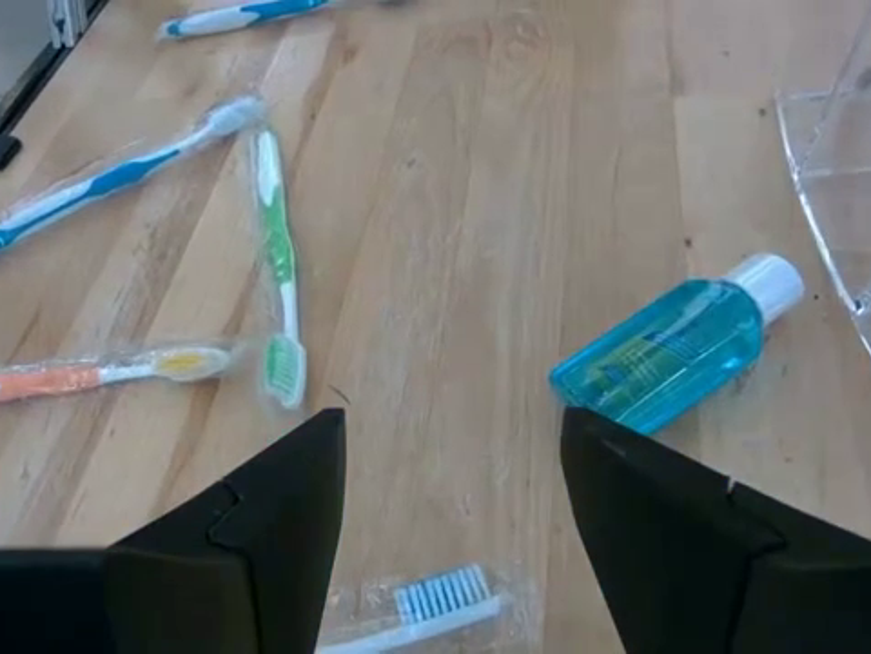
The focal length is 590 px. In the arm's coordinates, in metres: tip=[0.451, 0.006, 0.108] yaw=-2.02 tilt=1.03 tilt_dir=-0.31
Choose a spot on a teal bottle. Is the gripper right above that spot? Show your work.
Teal bottle: pixel (670, 355)
Spot straight below the gripper: (497, 573)
Gap right in the picture ≈ 0.064 m
Gap up in the picture ≈ 0.059 m
Picture right, in the arm's axes = (cos(yaw), sin(yaw)) = (cos(-2.02), sin(-2.02)) = (-0.434, -0.901)
Picture up, in the arm's axes = (-sin(yaw), cos(yaw)) = (0.901, -0.434)
Move = gap right × picture right + gap up × picture up = 0.064 × (-0.434, -0.901) + 0.059 × (0.901, -0.434) = (0.025, -0.083) m
Target = tip + move = (0.451, 0.006) + (0.025, -0.083) = (0.476, -0.077) m
Distance to move = √(0.025² + (-0.083)²) = 0.087 m
Lined up (within 0.02 m)? 0.087 ≥ 0.02, so no
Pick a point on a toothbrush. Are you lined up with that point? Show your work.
Toothbrush: pixel (234, 115)
Spot straight below the gripper: (497, 573)
Gap right in the picture ≈ -0.126 m
Gap up in the picture ≈ 0.255 m
Picture right, in the arm's axes = (cos(yaw), sin(yaw)) = (cos(-2.02), sin(-2.02)) = (-0.434, -0.901)
Picture up, in the arm's axes = (-sin(yaw), cos(yaw)) = (0.901, -0.434)
Move = gap right × picture right + gap up × picture up = -0.126 × (-0.434, -0.901) + 0.255 × (0.901, -0.434) = (0.284, 0.003) m
Target = tip + move = (0.451, 0.006) + (0.284, 0.003) = (0.735, 0.009) m
Distance to move = √(0.284² + 0.003²) = 0.284 m
Lined up (within 0.02 m)? 0.284 ≥ 0.02, so no
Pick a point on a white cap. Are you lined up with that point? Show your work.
White cap: pixel (766, 275)
Spot straight below the gripper: (497, 573)
Gap right in the picture ≈ 0.102 m
Gap up in the picture ≈ 0.085 m
Picture right, in the arm's axes = (cos(yaw), sin(yaw)) = (cos(-2.02), sin(-2.02)) = (-0.434, -0.901)
Picture up, in the arm's axes = (-sin(yaw), cos(yaw)) = (0.901, -0.434)
Move = gap right × picture right + gap up × picture up = 0.102 × (-0.434, -0.901) + 0.085 × (0.901, -0.434) = (0.032, -0.129) m
Target = tip + move = (0.451, 0.006) + (0.032, -0.129) = (0.483, -0.123) m
Distance to move = √(0.032² + (-0.129)²) = 0.133 m
Lined up (within 0.02 m)? 0.133 ≥ 0.02, so no
